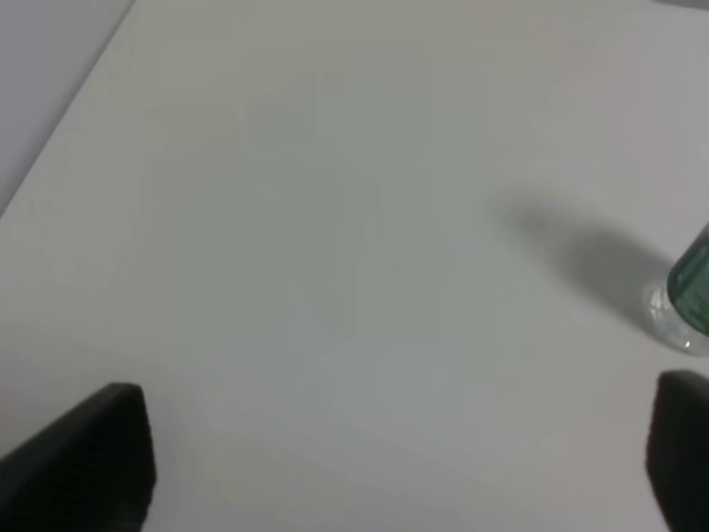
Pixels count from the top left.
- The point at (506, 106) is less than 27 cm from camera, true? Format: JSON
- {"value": false}
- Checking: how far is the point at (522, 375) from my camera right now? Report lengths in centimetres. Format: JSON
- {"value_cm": 37.9}
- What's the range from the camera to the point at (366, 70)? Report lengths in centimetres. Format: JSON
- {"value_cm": 55.8}
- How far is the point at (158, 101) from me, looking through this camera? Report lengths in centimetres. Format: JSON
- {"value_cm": 52.3}
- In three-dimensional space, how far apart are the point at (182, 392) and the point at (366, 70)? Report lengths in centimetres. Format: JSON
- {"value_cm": 31.6}
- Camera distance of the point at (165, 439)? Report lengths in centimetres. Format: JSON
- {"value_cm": 34.7}
